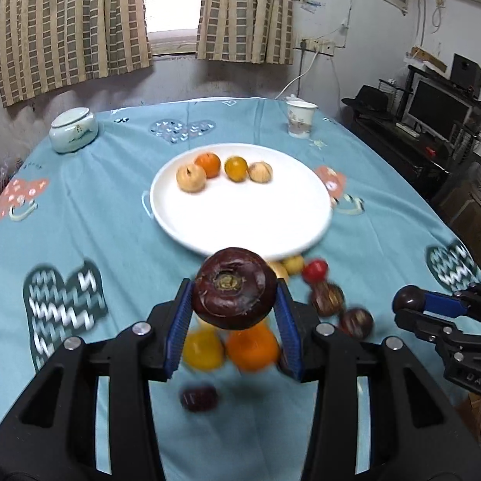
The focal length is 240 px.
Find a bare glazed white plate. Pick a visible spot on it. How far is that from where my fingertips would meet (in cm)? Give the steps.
Where the fingertips would meet: at (231, 285), depth: about 13.1 cm
Bare glazed white plate: at (276, 219), depth: about 32.9 cm
Ahead = object depth - fingertip depth = 32.9 - 13.1 = 19.8 cm
Right of the fingertips: about 6.2 cm
Down from the fingertips: about -4.0 cm
Distance = sqrt(ahead^2 + right^2 + down^2) = sqrt(19.8^2 + 6.2^2 + (-4.0)^2) = 21.1 cm
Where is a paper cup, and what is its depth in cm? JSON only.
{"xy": [300, 110], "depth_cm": 48.4}
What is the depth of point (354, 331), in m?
0.20
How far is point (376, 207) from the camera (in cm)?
35.6
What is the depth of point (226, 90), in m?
1.11
